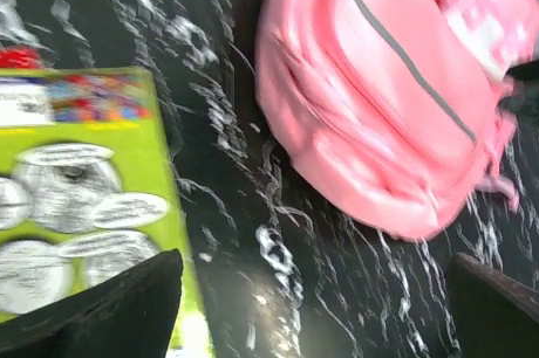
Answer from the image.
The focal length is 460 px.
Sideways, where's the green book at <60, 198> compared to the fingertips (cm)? 13.5 left
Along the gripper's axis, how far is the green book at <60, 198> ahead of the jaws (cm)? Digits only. 7.4
